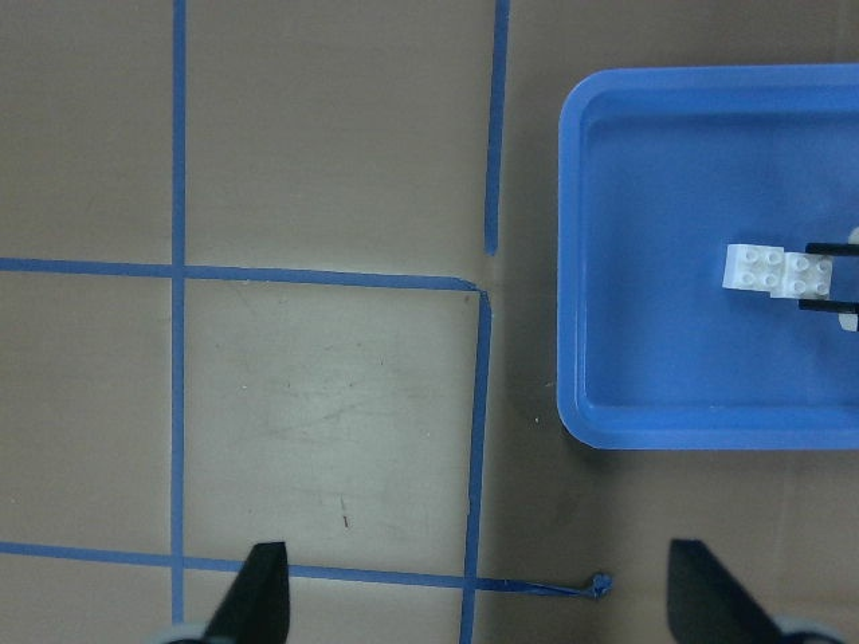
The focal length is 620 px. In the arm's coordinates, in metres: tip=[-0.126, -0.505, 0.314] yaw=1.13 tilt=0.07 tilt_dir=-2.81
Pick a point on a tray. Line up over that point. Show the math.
Tray: pixel (670, 376)
Going straight down, the gripper lands at: (472, 371)
Offset right in the image ~ 0.151 m
Offset up in the image ~ -0.005 m
Image right, in the arm's axes = (cos(yaw), sin(yaw)) = (cos(1.13), sin(1.13)) = (0.427, 0.904)
Image up, in the arm's axes = (-sin(yaw), cos(yaw)) = (-0.904, 0.427)
Move = offset right * image right + offset up * image up = 0.151 * (0.427, 0.904) + (-0.005) * (-0.904, 0.427) = (0.069, 0.134) m
Target = tip + move = (-0.126, -0.505) + (0.069, 0.134) = (-0.057, -0.371) m
Distance to move = sqrt(0.069**2 + 0.134**2) = 0.151 m
Lined up before the move (within 0.02 m)? 0.151 >= 0.02, so no
